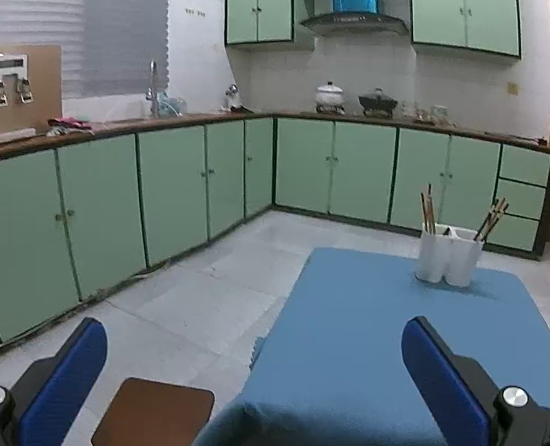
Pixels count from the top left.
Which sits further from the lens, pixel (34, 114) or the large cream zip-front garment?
not in view
Find a white two-cup holder and give the pixel.
(450, 253)
How far away does the desk at (371, 367) sit from the point where this was shot in meters?
0.54
Distance of pixel (325, 83) relative to pixel (247, 97) in meters?
0.76
Find a small brown stool and give the pixel.
(153, 422)
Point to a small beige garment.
not in the image
